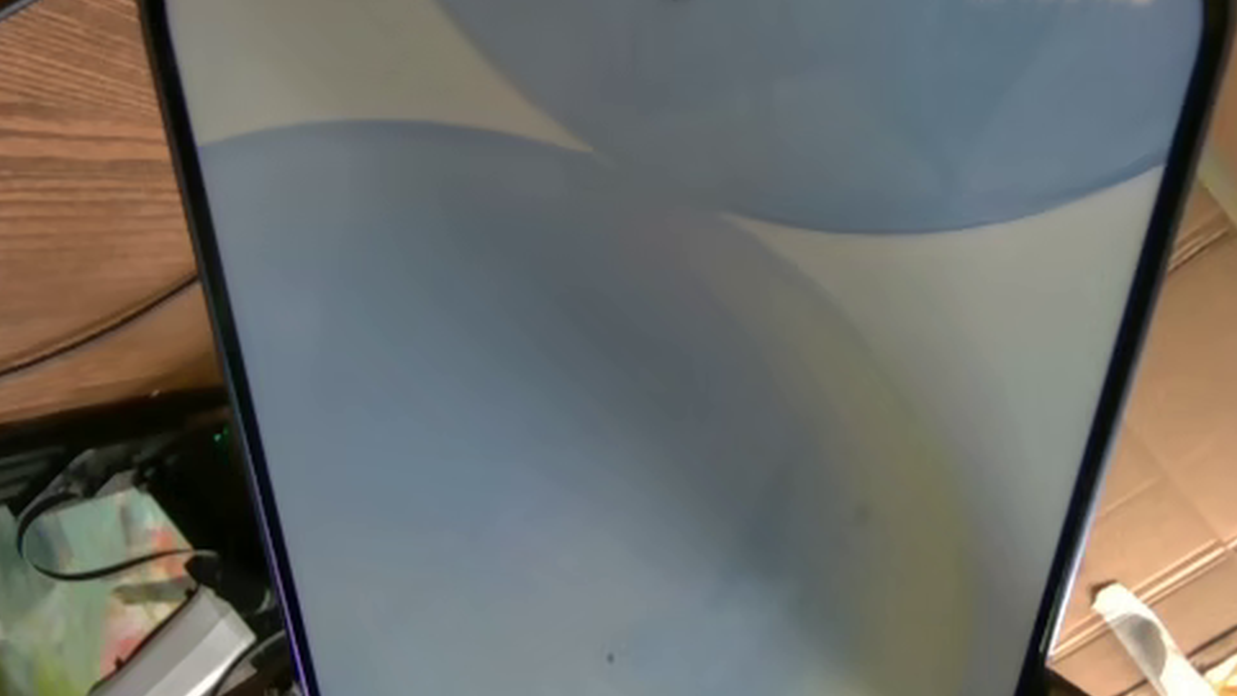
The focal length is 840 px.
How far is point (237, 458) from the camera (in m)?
0.531
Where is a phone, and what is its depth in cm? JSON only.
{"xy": [683, 222], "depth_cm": 6.5}
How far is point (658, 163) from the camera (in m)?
0.063
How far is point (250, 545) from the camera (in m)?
0.503
